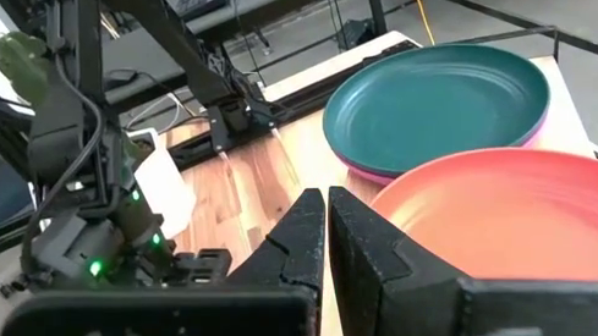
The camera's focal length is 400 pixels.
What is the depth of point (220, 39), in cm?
102.2
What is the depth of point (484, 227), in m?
0.27
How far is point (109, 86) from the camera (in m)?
1.07
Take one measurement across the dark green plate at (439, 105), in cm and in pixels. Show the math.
Physical size ≈ 19.8 cm
Edge pixels: (324, 133), (544, 76)
Size in pixels = √((544 - 324)² + (133 - 76)²) = 227 px
